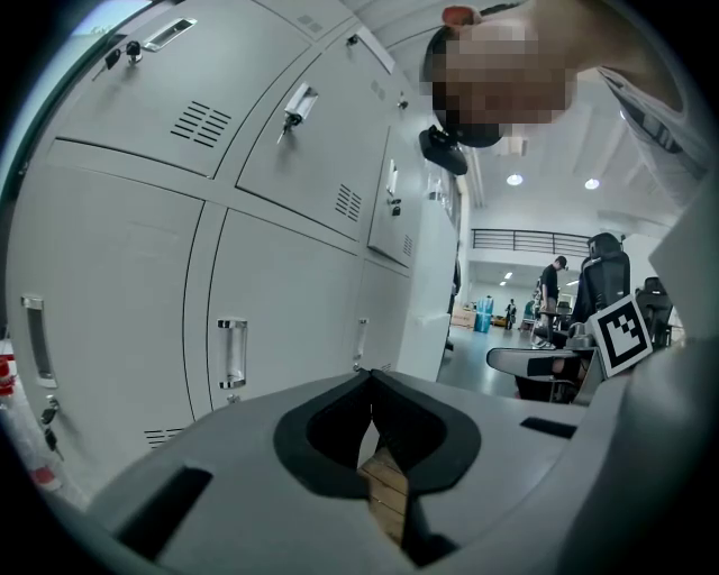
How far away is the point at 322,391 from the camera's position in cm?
8.0

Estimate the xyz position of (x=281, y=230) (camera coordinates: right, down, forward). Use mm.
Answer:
(-125, -89, 241)

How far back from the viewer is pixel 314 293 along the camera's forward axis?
0.999 feet

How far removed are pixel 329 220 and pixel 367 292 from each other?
0.199 meters

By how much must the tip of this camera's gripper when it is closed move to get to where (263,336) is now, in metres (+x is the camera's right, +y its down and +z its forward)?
(-0.163, 0.022, 0.129)

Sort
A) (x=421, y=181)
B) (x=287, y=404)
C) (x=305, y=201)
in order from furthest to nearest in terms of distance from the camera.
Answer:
(x=421, y=181)
(x=305, y=201)
(x=287, y=404)

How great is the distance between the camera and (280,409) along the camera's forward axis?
0.199 ft

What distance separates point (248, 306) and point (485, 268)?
677.3cm

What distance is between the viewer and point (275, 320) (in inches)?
9.94

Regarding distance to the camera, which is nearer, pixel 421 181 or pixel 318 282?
pixel 318 282

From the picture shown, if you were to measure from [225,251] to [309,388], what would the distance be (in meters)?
0.208

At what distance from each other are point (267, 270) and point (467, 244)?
5.985m

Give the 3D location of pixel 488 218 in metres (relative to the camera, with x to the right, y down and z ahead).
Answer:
(4.331, -2.418, 4.826)

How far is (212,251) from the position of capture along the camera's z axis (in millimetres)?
172

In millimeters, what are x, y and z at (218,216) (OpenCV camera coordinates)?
(-184, -93, 169)

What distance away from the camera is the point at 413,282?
0.652 metres

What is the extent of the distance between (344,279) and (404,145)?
0.540 m

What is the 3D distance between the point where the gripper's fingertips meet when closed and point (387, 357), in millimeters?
487

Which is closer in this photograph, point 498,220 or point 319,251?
point 319,251

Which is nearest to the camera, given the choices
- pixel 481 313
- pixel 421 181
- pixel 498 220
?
pixel 421 181

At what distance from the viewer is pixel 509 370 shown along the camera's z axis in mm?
145

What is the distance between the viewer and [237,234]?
19.3 cm

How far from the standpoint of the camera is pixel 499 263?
4.770 metres

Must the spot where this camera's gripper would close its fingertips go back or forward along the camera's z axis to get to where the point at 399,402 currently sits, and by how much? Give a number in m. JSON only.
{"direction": "back", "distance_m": 0.034}

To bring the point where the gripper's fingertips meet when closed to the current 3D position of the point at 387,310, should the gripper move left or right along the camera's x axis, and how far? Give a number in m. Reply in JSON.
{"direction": "right", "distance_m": 0.067}

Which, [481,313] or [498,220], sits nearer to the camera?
[481,313]

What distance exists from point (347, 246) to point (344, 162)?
18.4cm
